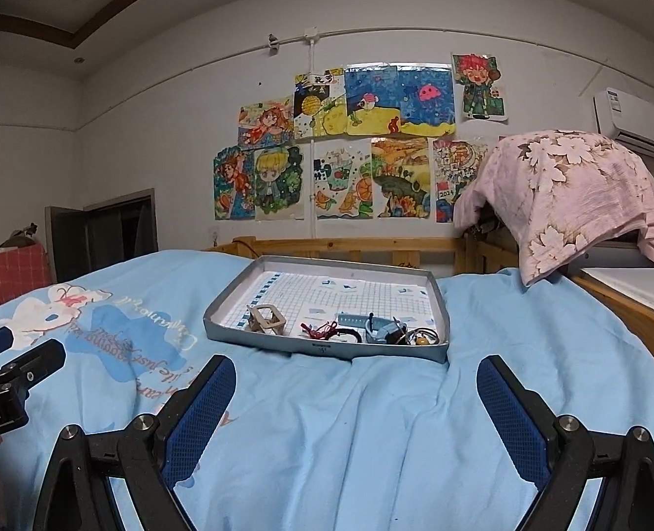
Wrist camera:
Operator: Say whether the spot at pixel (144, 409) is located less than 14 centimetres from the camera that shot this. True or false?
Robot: false
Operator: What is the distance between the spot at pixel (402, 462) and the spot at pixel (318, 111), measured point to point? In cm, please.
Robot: roughly 140.9 centimetres
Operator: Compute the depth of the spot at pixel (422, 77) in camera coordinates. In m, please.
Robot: Around 1.152 metres.
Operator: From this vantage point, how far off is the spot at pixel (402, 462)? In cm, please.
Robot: I'd say 19.5 centimetres.
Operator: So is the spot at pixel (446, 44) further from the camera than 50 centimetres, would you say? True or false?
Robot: true
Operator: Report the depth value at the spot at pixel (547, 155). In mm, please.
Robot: 494 millimetres from the camera.
